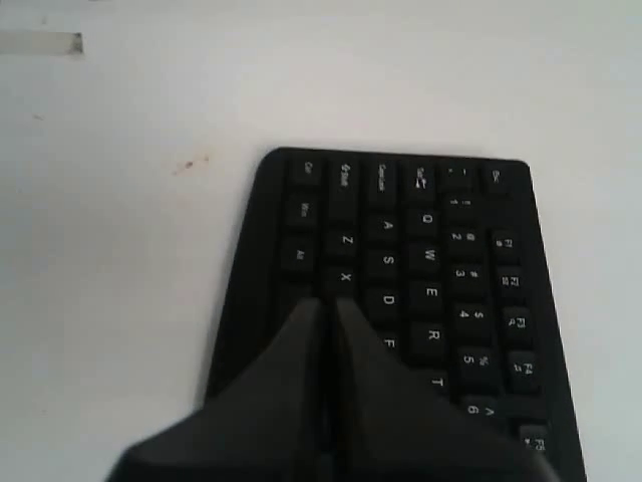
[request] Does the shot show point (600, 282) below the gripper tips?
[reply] No.
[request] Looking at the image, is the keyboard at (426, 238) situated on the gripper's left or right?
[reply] Right.
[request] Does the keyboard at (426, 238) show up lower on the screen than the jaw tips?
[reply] No.
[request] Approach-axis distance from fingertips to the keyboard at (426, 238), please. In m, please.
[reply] 0.114 metres.
